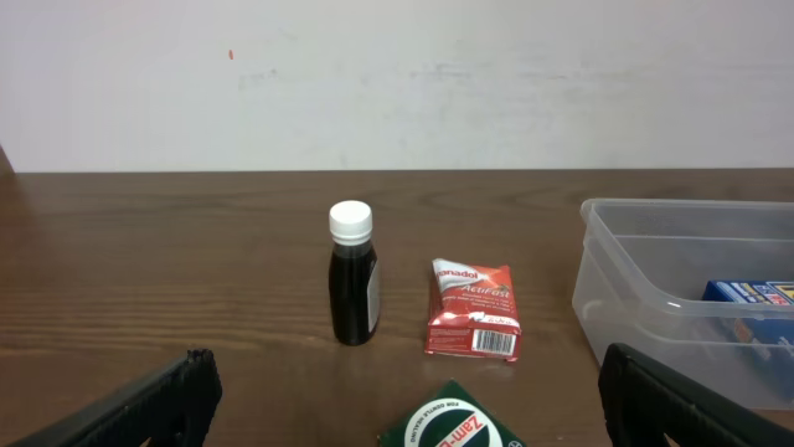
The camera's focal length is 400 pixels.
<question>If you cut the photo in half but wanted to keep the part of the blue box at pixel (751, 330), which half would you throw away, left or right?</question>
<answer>left</answer>
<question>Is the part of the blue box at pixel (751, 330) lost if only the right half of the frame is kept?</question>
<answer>no</answer>
